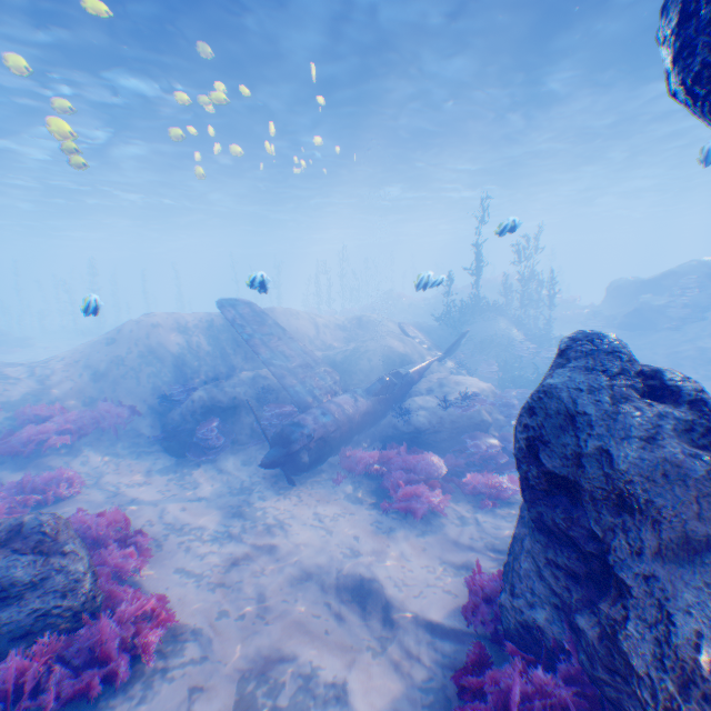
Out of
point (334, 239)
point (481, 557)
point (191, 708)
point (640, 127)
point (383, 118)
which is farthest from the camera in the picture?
point (334, 239)

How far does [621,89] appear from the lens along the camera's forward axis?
660 inches

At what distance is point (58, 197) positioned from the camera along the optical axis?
30.8 meters

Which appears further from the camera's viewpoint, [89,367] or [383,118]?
[383,118]

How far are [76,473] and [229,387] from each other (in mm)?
4750

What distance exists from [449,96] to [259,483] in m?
18.5

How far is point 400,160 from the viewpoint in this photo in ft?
82.8

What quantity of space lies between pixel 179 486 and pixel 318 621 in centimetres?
571

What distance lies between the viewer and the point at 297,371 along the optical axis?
12531 millimetres

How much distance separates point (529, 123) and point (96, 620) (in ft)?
86.0

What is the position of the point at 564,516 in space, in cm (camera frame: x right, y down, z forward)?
(230, 176, 391)

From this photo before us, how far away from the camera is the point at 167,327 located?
14.2 meters

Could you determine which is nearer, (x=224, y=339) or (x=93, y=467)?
(x=93, y=467)

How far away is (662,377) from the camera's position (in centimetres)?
391

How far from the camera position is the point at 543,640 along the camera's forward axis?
12.8 ft

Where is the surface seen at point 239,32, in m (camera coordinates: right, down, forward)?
(-3.91, -10.87, 11.97)

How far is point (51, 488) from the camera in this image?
7.98 metres

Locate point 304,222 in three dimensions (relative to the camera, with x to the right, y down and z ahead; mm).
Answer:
(-6874, -18053, 48344)

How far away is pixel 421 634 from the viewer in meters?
4.66

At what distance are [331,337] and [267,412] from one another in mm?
7473

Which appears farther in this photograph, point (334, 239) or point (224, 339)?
point (334, 239)

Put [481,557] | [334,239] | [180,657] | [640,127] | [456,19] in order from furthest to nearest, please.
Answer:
[334,239] > [640,127] > [456,19] > [481,557] > [180,657]

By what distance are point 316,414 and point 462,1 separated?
1345 cm
